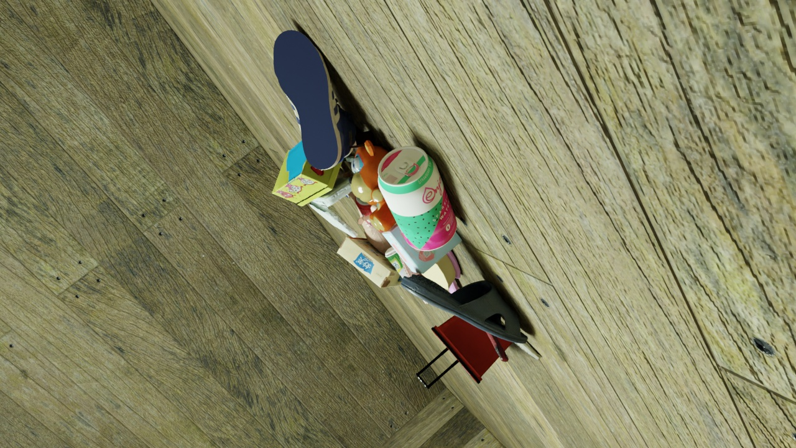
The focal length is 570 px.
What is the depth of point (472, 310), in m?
0.957
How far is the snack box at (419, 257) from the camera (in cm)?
100.4
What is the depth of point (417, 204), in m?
0.818
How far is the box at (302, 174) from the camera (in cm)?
125.0
